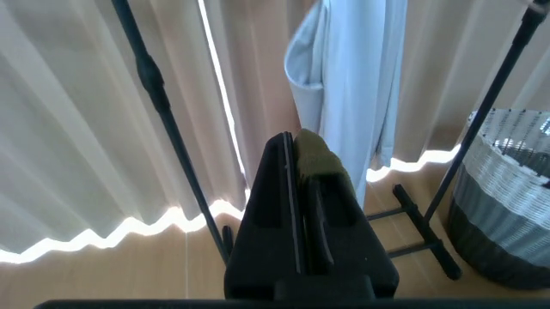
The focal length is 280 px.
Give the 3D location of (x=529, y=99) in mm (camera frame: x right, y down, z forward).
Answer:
(983, -211, 1054)

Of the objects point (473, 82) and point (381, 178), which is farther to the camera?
point (381, 178)

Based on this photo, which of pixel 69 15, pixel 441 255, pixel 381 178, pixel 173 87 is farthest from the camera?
pixel 381 178

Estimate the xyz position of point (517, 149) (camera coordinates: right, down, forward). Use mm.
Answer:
(799, -15, 897)

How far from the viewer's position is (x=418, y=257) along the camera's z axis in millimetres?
989

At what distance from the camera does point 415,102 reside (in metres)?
0.979

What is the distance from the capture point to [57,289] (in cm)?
101.5

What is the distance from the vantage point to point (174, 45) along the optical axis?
0.698 m

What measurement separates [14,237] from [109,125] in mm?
671

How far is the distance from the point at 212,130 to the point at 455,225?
90.0 centimetres

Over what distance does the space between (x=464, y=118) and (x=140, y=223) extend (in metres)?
1.353

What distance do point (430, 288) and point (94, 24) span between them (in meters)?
1.221

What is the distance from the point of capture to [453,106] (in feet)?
3.334

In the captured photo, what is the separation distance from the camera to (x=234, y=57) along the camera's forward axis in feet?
2.441

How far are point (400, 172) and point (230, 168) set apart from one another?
741 millimetres

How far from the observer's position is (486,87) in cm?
98.4

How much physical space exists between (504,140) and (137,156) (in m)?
1.184

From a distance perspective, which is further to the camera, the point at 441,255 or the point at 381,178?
the point at 381,178

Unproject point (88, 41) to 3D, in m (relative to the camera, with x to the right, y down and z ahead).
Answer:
(-0.425, -0.263, 0.648)

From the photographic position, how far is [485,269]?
0.918m

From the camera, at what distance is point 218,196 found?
1.154 metres

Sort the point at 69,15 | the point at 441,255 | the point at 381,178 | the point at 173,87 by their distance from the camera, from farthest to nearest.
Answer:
the point at 381,178
the point at 441,255
the point at 173,87
the point at 69,15

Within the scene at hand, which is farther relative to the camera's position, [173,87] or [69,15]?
[173,87]
